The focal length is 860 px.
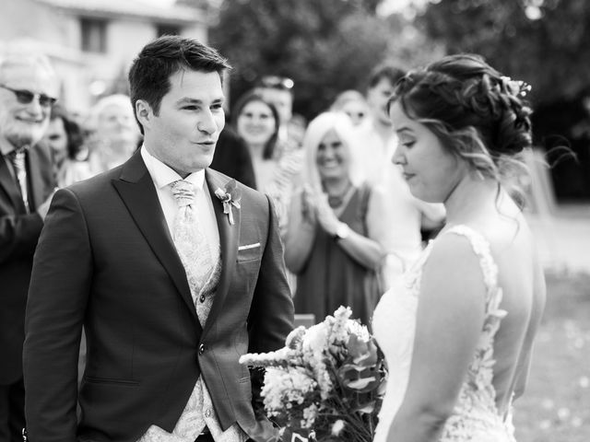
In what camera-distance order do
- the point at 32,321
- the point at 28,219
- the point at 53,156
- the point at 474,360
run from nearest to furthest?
the point at 474,360, the point at 32,321, the point at 28,219, the point at 53,156

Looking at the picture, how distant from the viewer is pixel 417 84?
2441 mm

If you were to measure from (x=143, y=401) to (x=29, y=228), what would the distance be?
5.11ft

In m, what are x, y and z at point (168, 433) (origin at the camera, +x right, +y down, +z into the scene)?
(-0.43, 0.72, 2.95)

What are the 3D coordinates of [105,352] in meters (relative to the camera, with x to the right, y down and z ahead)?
(-0.64, 0.45, 2.93)

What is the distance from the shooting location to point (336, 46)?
47938 mm

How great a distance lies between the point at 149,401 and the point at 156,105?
1.03 meters

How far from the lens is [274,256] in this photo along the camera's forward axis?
335 centimetres

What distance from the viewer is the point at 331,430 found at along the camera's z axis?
269cm

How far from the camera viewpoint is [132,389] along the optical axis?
2922 mm

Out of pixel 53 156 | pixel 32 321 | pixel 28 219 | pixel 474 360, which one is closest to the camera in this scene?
pixel 474 360

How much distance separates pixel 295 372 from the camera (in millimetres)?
2684

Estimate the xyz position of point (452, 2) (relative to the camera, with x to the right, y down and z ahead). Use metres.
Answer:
(3.15, -4.39, 17.31)

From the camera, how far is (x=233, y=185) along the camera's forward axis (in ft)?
10.7

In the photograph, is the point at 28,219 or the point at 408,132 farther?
the point at 28,219

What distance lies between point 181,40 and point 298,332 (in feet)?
3.71

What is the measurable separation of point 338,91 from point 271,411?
4482 cm

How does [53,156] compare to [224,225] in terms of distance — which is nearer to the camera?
[224,225]

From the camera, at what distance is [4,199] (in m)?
4.27

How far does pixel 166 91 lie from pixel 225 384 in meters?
1.06

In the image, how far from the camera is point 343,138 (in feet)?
19.8

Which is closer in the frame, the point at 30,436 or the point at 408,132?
the point at 408,132

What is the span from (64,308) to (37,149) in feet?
6.25
